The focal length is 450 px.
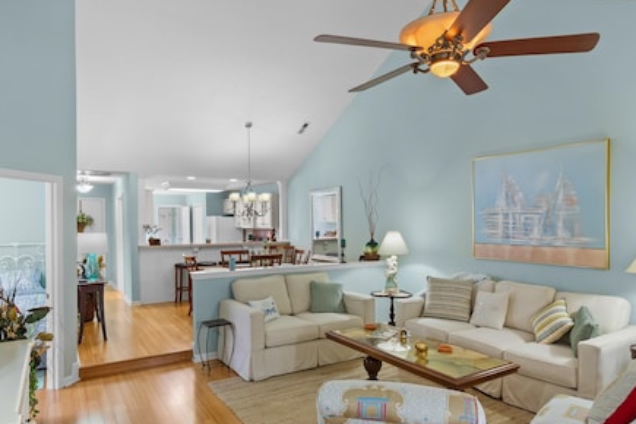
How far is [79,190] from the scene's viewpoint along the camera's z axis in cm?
876

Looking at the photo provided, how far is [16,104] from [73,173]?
2.53 ft

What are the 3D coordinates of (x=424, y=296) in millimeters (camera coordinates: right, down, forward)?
(1223, 962, 5112)

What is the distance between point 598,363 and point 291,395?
95.3 inches

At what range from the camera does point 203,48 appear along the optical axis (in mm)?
5397

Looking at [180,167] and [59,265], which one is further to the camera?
[180,167]

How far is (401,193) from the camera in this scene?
6281 mm

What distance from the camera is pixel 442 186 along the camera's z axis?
566cm

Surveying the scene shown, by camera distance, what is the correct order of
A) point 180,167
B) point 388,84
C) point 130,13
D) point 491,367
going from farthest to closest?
point 180,167, point 388,84, point 130,13, point 491,367

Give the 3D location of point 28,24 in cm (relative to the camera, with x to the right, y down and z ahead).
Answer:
(-243, -157, 381)

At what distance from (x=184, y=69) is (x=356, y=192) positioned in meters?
3.09

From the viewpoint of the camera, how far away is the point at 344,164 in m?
7.40

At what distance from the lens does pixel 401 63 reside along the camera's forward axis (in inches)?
247

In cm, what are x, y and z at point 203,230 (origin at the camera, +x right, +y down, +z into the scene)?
(-303, 49, 1200)

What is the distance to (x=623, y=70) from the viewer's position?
3.84 m

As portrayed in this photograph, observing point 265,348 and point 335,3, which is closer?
point 265,348

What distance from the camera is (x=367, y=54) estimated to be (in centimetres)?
634

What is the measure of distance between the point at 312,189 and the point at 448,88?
3.38m

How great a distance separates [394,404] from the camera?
1.58 meters

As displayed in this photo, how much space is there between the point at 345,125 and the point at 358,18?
2.06m

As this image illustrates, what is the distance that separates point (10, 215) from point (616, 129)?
7.02 meters

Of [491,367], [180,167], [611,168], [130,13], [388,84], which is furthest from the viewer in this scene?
[180,167]

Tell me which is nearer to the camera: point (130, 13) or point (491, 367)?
point (491, 367)
